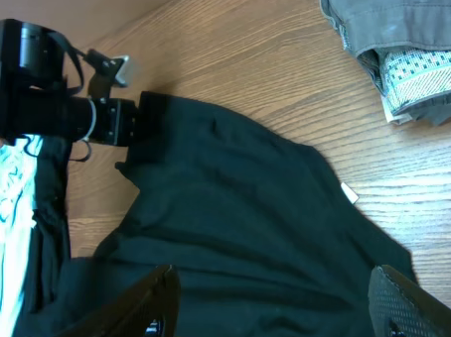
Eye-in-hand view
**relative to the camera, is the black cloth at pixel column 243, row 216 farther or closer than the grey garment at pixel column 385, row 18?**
Farther.

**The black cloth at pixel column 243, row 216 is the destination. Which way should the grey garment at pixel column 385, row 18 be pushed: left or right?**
Left.

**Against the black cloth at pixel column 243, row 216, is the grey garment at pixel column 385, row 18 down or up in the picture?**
Up.

